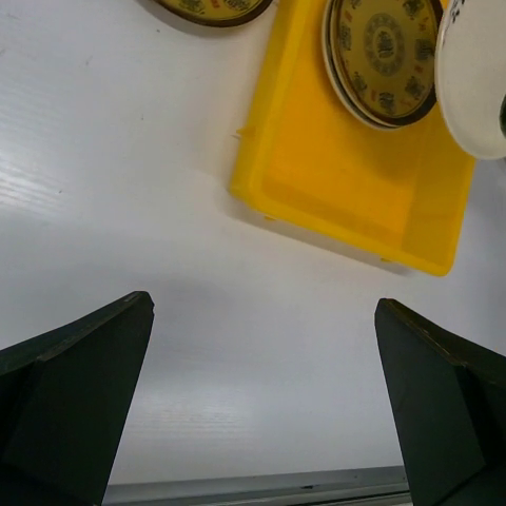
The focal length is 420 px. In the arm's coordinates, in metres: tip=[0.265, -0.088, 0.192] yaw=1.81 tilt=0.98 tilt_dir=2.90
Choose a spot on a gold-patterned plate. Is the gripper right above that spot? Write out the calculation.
Gold-patterned plate: at (222, 16)
Spot straight below the gripper: (128, 267)
Error right in the picture: about 0.066 m
Error up in the picture: about 0.191 m
Picture right, in the arm's axes = (cos(yaw), sin(yaw)) = (cos(1.81), sin(1.81)) = (-0.237, 0.972)
Picture up, in the arm's axes = (-sin(yaw), cos(yaw)) = (-0.972, -0.237)
Move = error right * picture right + error up * picture up = 0.066 * (-0.237, 0.972) + 0.191 * (-0.972, -0.237) = (-0.201, 0.019) m
Goal = tip + move = (0.265, -0.088) + (-0.201, 0.019) = (0.064, -0.069) m
Length of the move = sqrt((-0.201)^2 + 0.019^2) = 0.202 m
Lined up (within 0.02 m)? 0.202 >= 0.02, so no
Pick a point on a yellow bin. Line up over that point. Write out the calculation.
Yellow bin: at (385, 192)
Spot straight below the gripper: (128, 267)
Error right in the picture: about 0.263 m
Error up in the picture: about 0.071 m
Picture right, in the arm's axes = (cos(yaw), sin(yaw)) = (cos(1.81), sin(1.81)) = (-0.237, 0.972)
Picture up, in the arm's axes = (-sin(yaw), cos(yaw)) = (-0.972, -0.237)
Move = error right * picture right + error up * picture up = 0.263 * (-0.237, 0.972) + 0.071 * (-0.972, -0.237) = (-0.131, 0.239) m
Goal = tip + move = (0.265, -0.088) + (-0.131, 0.239) = (0.134, 0.151) m
Length of the move = sqrt((-0.131)^2 + 0.239^2) = 0.273 m
Already lined up (within 0.02 m)? 0.273 >= 0.02, so no
